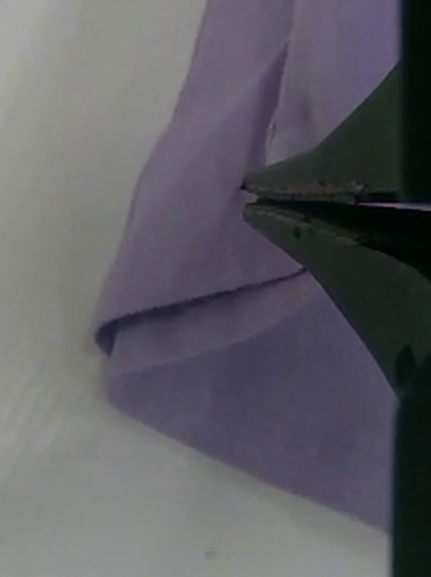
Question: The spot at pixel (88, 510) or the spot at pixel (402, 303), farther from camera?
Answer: the spot at pixel (88, 510)

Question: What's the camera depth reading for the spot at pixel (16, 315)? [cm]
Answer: 22.7 centimetres

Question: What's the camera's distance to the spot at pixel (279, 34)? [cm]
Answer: 27.3 centimetres

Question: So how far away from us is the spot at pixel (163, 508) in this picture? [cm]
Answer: 22.4 centimetres

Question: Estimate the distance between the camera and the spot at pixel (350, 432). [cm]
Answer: 24.2 centimetres

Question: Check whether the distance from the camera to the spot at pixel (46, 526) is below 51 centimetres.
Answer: yes

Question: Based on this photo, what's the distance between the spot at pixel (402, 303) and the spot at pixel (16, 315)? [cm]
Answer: 16.6 centimetres

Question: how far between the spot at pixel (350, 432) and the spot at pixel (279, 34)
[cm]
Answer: 13.7 centimetres

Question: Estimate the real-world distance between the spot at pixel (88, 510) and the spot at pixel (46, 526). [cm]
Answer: 1.2 centimetres

